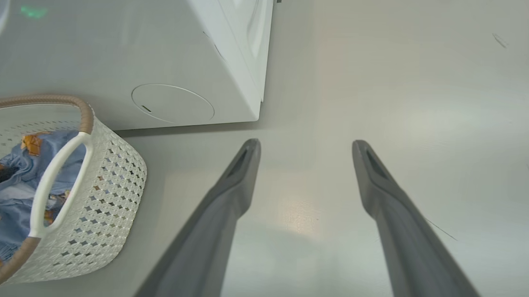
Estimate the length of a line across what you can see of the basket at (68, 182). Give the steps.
Real size ≈ 22.9 cm
Edge pixels: (68, 95), (68, 277)
Apparent size = 277 - 95 = 182 px
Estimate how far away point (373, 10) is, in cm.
54.2
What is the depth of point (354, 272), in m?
0.289
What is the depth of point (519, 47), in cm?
43.1
